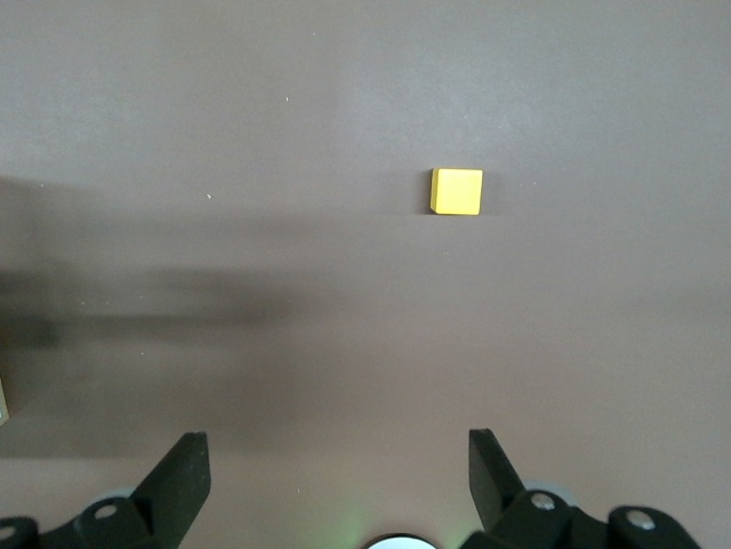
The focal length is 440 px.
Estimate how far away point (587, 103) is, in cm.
51.7
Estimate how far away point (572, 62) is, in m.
0.51
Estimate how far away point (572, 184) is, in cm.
54.1
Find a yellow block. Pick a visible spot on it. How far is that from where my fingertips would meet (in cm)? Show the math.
Where the fingertips would meet: at (339, 437), depth ≈ 16.4 cm
Yellow block: at (457, 191), depth ≈ 50.0 cm
Forward = object depth - fingertip depth = 50.0 - 16.4 = 33.6 cm
Right of the fingertips ≈ 11.2 cm
Down from the fingertips ≈ -15.5 cm
Total distance = √(forward² + right² + down²) = √(33.6² + 11.2² + (-15.5)²) = 38.7 cm
